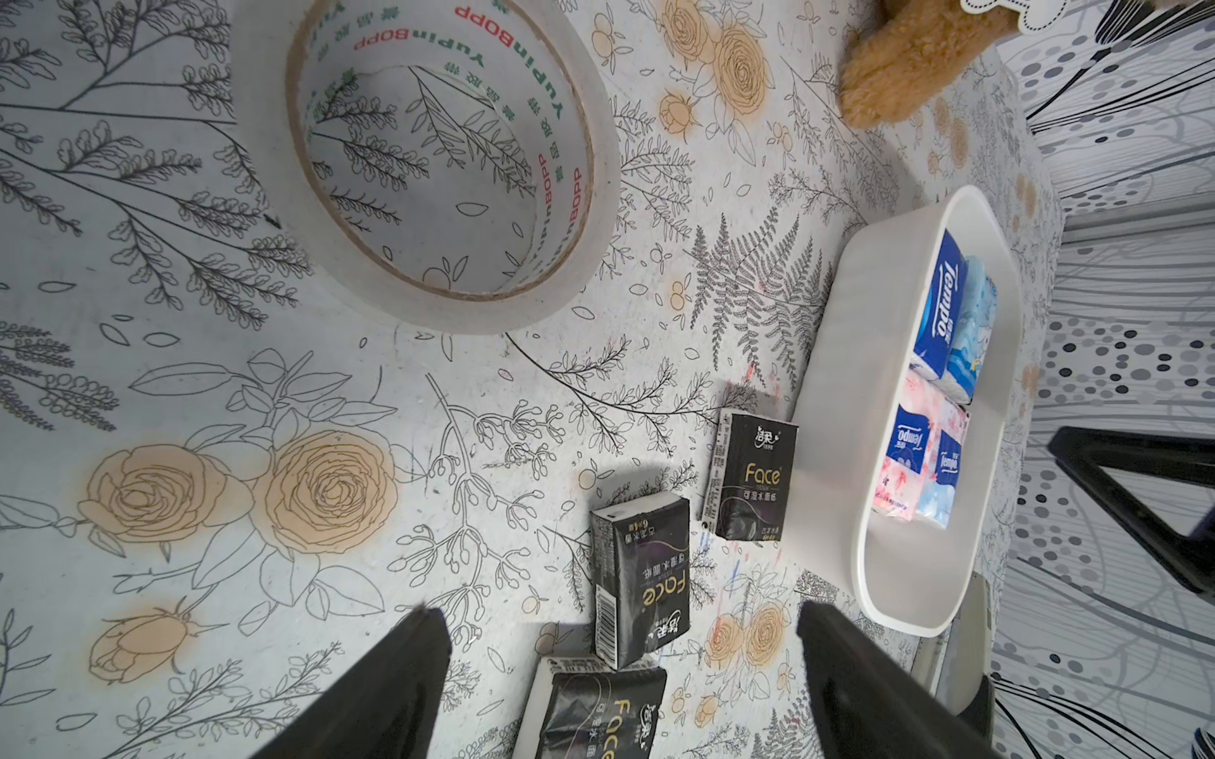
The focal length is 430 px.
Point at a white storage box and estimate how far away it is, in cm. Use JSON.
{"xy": [900, 565], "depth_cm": 31.1}
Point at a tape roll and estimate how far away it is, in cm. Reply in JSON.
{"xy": [428, 133], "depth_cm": 15.0}
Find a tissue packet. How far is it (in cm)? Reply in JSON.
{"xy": [943, 307], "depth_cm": 24.6}
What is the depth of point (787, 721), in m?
0.299
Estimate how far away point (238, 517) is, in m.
0.129
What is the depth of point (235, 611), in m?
0.130
